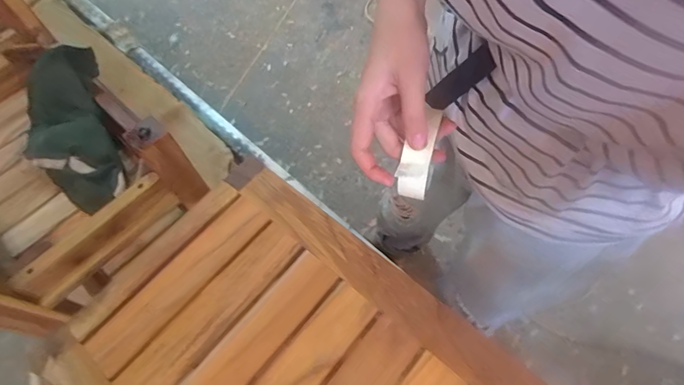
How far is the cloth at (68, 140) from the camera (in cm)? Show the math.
Opposite edges: (47, 48), (91, 214)
Actual size ≈ 25.4 cm
Size in the image = sqrt((91 - 47)^2 + (214 - 48)^2) = 172 px
Focal length ≈ 410 px
Depth = focal length * actual size / size in the image = 410 * 25.4 / 172 = 60.5 cm
